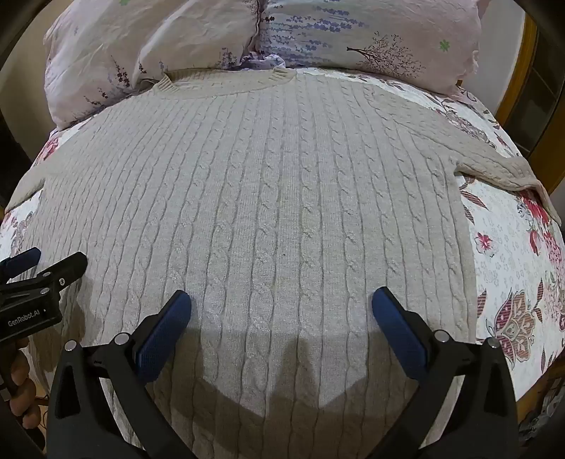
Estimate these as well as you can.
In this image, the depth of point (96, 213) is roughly 15 centimetres.
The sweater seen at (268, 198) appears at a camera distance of 15 centimetres.
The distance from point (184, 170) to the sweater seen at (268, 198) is 8 centimetres.
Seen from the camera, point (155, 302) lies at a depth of 12 centimetres.
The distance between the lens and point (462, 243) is 13 centimetres.
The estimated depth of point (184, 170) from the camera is 17 centimetres.
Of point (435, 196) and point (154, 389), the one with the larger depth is point (435, 196).
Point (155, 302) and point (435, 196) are 23 centimetres apart.
